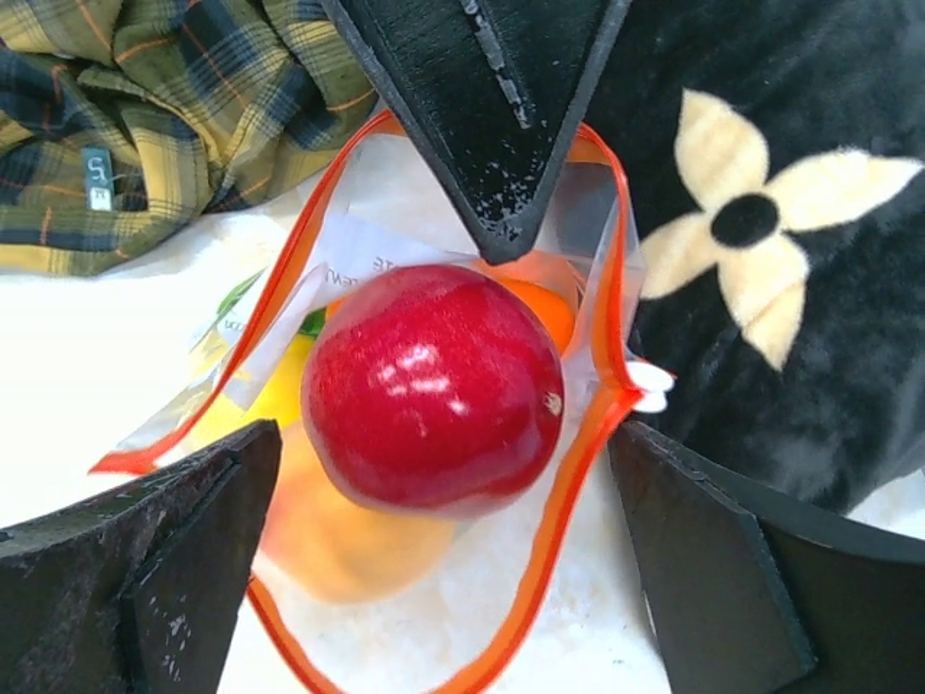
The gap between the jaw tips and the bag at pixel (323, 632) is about 23.6cm.
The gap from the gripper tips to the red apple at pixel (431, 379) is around 1.8cm.
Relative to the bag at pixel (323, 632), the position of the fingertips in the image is higher.
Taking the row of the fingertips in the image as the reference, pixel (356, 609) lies below it.
